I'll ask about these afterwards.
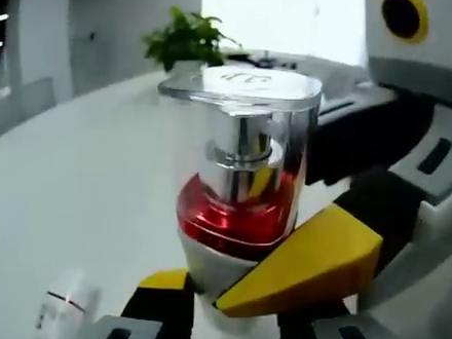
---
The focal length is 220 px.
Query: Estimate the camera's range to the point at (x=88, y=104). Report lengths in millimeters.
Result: 746mm.
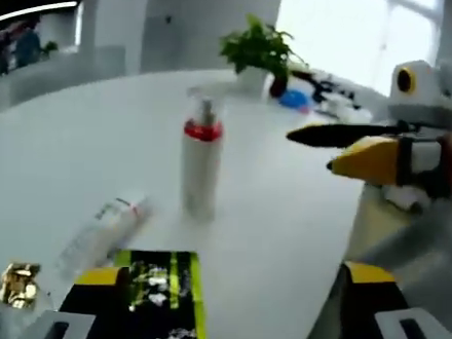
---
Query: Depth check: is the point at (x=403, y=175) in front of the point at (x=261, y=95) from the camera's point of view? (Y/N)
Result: Y
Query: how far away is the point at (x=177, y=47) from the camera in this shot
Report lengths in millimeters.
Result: 2652mm, roughly.
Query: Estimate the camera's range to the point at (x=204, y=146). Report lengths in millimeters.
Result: About 225mm.
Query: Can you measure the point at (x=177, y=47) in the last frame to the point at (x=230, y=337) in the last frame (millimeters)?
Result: I get 3181mm.
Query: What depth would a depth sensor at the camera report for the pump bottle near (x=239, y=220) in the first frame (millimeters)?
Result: I'd say 67mm.
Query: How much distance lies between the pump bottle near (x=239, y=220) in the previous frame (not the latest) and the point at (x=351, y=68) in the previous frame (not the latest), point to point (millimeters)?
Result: About 2201mm apart.
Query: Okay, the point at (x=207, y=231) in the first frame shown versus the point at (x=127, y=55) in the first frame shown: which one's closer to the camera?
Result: The closer one is the point at (x=207, y=231) in the first frame shown.
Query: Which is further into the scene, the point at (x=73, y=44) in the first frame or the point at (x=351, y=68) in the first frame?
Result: The point at (x=73, y=44) in the first frame is the more distant one.
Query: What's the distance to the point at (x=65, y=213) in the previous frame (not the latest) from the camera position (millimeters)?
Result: Its depth is about 253mm.
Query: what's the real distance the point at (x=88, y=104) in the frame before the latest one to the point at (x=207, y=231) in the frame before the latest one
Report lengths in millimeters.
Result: Around 927mm, point to point.
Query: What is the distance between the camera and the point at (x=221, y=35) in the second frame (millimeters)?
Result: I'd say 2284mm.
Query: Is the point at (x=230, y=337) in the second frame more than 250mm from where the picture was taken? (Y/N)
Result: N
